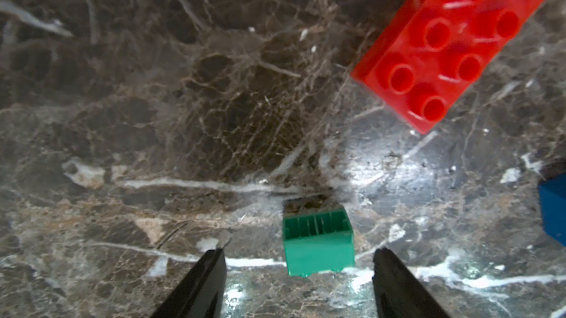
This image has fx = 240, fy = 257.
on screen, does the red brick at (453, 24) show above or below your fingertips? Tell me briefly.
The red brick at (453, 24) appears above the fingertips in the photo.
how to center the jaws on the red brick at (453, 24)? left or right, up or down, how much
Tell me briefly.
Adjust 5.1 centimeters right and 8.1 centimeters up.
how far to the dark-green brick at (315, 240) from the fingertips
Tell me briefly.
About 1.3 centimeters from the dark-green brick at (315, 240).
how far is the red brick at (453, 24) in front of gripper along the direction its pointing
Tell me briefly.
Roughly 2.1 centimeters.
